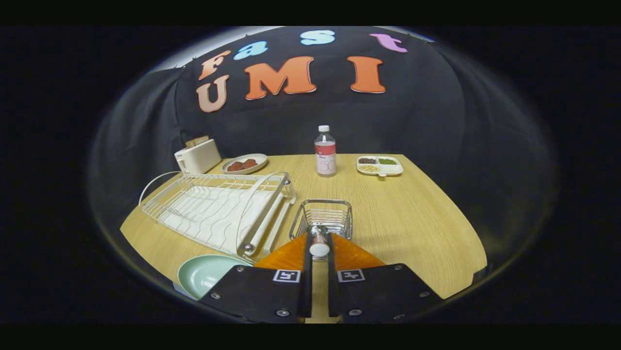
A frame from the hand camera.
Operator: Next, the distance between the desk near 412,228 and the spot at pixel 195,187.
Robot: 695 mm or so.
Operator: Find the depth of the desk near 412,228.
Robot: It's about 280 mm away.
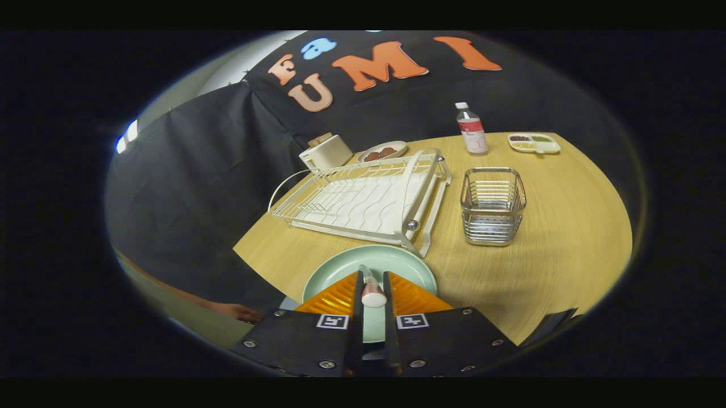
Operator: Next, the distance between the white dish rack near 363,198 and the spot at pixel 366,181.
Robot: 90 mm or so.
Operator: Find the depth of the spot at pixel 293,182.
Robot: It's about 1170 mm away.
